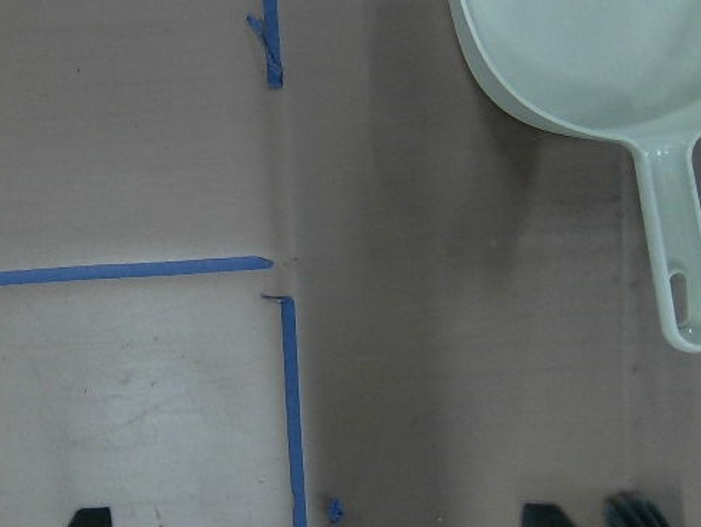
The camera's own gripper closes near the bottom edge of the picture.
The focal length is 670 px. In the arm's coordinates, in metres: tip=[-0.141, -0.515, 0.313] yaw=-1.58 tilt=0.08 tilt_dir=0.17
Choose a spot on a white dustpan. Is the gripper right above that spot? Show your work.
White dustpan: at (592, 32)
Where the gripper would land: (298, 344)
Error right in the image ≈ 0.206 m
Error up in the image ≈ 0.214 m
Image right, in the arm's axes = (cos(yaw), sin(yaw)) = (cos(-1.58), sin(-1.58)) = (-0.009, -1.000)
Image up, in the arm's axes = (-sin(yaw), cos(yaw)) = (1.000, -0.009)
Move = error right × image right + error up × image up = 0.206 × (-0.009, -1.000) + 0.214 × (1.000, -0.009) = (0.212, -0.208) m
Goal = tip + move = (-0.141, -0.515) + (0.212, -0.208) = (0.071, -0.723) m
Distance to move = √(0.212² + (-0.208)²) = 0.297 m
Lined up (within 0.02 m)? 0.297 ≥ 0.02, so no
